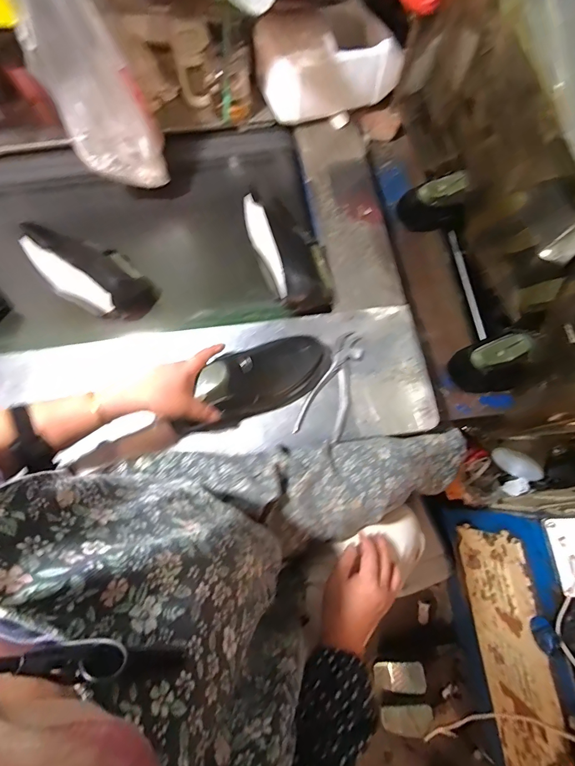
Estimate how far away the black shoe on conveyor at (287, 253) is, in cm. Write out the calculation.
Edge pixels: (252, 191), (301, 315)
Physical size ≈ 23.6 cm
Apparent size = sqrt((301 - 252)^2 + (315 - 191)^2) = 133 px
Focal length ≈ 380 px
Depth = focal length * physical size / apparent size = 380 * 23.6 / 133 = 67.4 cm
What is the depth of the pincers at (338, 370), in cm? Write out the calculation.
Edge pixels: (359, 334), (331, 441)
Physical size ≈ 18.2 cm
Apparent size = sqrt((359 - 331)^2 + (441 - 334)^2) = 111 px
Depth = focal length * physical size / apparent size = 380 * 18.2 / 111 = 62.3 cm
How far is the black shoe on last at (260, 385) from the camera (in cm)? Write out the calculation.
Edge pixels: (171, 423), (330, 364)
Physical size ≈ 26.8 cm
Apparent size = sqrt((330 - 171)^2 + (423 - 364)^2) = 170 px
Depth = focal length * physical size / apparent size = 380 * 26.8 / 170 = 59.9 cm
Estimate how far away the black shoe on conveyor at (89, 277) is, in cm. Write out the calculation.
Edge pixels: (20, 226), (158, 301)
Physical size ≈ 28.5 cm
Apparent size = sqrt((158 - 20)^2 + (301 - 226)^2) = 157 px
Depth = focal length * physical size / apparent size = 380 * 28.5 / 157 = 69.0 cm
